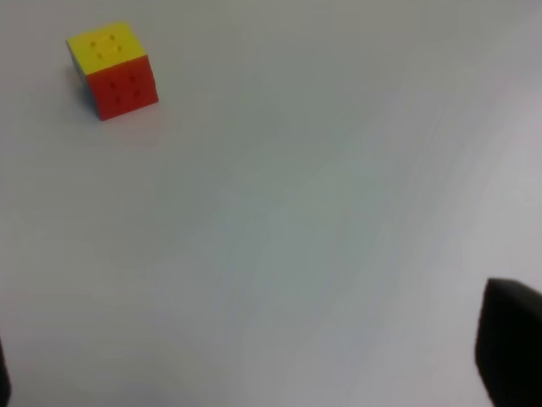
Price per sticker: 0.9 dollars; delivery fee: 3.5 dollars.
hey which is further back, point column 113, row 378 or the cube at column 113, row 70 The cube at column 113, row 70.
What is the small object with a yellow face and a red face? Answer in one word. Cube
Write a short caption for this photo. A small block on a pale surface
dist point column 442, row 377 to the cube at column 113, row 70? 33.4 centimeters.
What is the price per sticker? 0.9 dollars
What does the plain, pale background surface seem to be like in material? Smooth, hard material, possibly laminate
